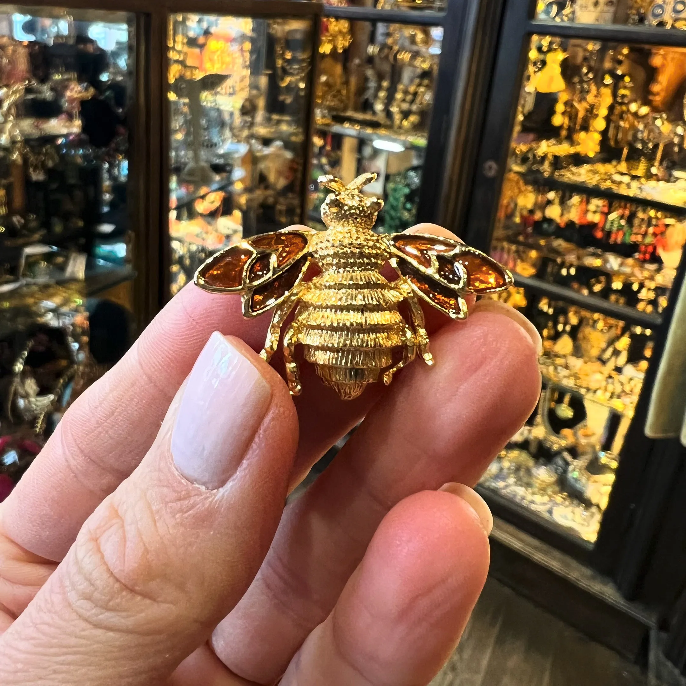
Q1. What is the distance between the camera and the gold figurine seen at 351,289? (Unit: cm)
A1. Approximately 11.6 cm.

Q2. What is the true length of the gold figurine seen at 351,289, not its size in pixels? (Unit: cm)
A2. Around 3.9 cm, longest side.

